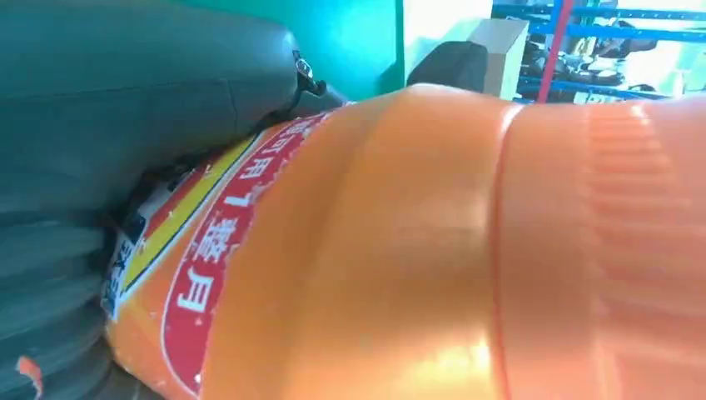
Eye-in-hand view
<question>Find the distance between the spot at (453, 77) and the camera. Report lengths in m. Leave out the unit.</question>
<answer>0.638</answer>
